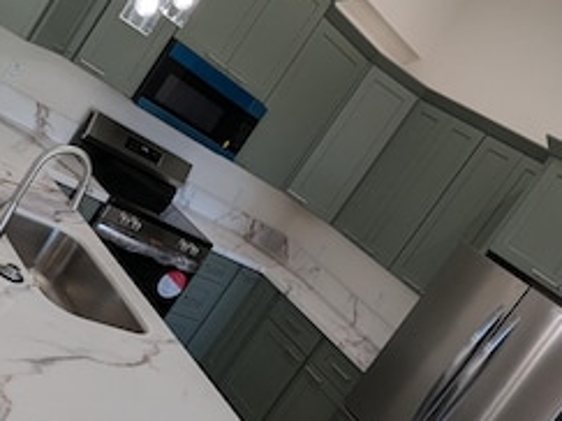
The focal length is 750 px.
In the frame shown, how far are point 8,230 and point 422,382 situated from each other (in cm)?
182

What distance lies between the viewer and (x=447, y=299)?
331 cm

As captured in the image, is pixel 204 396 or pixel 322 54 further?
pixel 322 54

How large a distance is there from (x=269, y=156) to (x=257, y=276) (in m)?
0.67

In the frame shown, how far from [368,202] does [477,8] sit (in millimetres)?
1378

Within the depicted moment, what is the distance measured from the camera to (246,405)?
13.4ft

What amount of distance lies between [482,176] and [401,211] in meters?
0.50

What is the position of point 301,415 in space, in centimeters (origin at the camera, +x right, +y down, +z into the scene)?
(11, 106, 384)

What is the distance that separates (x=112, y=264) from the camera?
7.57 ft

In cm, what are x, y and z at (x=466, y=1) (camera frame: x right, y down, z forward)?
(114, -127, 462)

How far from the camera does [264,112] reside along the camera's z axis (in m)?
3.98

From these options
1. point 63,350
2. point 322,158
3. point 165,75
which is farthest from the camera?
point 322,158

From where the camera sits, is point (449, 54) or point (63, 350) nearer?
point (63, 350)

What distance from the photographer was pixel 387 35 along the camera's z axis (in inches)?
179

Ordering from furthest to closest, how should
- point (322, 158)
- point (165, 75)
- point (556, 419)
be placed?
1. point (322, 158)
2. point (165, 75)
3. point (556, 419)

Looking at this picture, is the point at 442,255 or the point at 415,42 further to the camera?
the point at 415,42

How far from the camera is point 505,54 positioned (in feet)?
14.2

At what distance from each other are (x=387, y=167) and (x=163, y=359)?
8.88 ft

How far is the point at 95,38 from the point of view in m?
3.30

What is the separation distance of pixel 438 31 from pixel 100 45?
2.22 meters

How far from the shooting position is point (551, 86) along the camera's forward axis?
13.3 feet

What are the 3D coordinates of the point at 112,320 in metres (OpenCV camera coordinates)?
(-0.49, 0.32, 2.21)

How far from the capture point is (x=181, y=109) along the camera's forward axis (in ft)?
12.2
